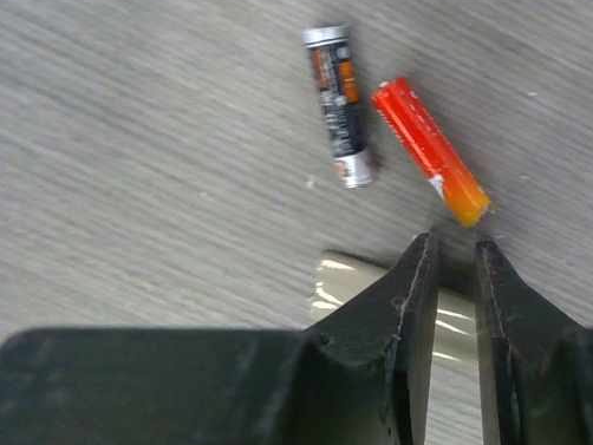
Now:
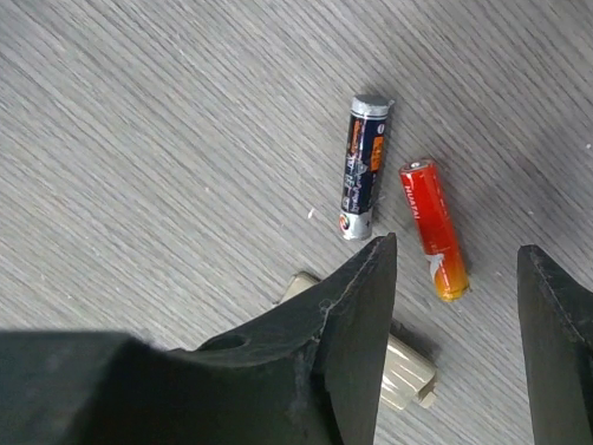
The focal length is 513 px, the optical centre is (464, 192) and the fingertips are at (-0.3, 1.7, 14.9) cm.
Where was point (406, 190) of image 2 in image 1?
[383, 117]
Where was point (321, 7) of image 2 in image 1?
out of view
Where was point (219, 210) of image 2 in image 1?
[222, 213]
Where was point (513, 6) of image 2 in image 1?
out of view
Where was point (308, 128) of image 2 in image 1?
[276, 89]
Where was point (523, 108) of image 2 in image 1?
out of view
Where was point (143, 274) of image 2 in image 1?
[176, 310]
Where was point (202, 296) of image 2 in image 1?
[239, 315]
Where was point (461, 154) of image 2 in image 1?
[434, 56]
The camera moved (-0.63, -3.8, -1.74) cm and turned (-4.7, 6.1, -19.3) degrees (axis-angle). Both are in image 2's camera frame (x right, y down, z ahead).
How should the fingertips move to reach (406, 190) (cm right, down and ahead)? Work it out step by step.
Same point in image 1: (383, 117)
Lens distortion: small
Corrected for the turn = (383, 117) rotated by (4.7, -6.1, 19.3) degrees = (363, 39)
Shift in y = 39 - 190 = -151 px
Pixels from centre = 39 - 192 = -153 px
Depth = (focal length * move down - pixels from centre * move ahead) / shift = (513 * (-3.8) - (-153) * (-1.74)) / (-151) = (-1949.4 - 266.22) / (-151) = -2215.62 / (-151) = 14.7 cm
Right of the camera = (x - centre x) * depth / focal length = (406 - 464) * 14.7 / 513 = -1.7 cm
Down from the camera = (y - centre y) * depth / focal length = (190 - 192) * 14.7 / 513 = -0.1 cm
Offset = (right, down, depth) - fingertips = (-1.7, -0.1, 14.7) - (-0.3, 1.7, 14.9) = (-1.4, -1.8, -0.2) cm
Between the fingers? maybe
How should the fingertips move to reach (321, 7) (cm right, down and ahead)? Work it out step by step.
Same point in image 1: out of view, so can't triangulate
Depth ≈ 13.4 cm
Right of the camera = (x - centre x) * depth / focal length = (321 - 464) * 13.4 / 513 = -3.7 cm
Down from the camera = (y - centre y) * depth / focal length = (7 - 192) * 13.4 / 513 = -4.8 cm
Offset = (right, down, depth) - fingertips = (-3.7, -4.8, 13.4) - (-0.3, 1.7, 14.9) = (-3.4, -6.5, -1.5) cm
Between the fingers? no
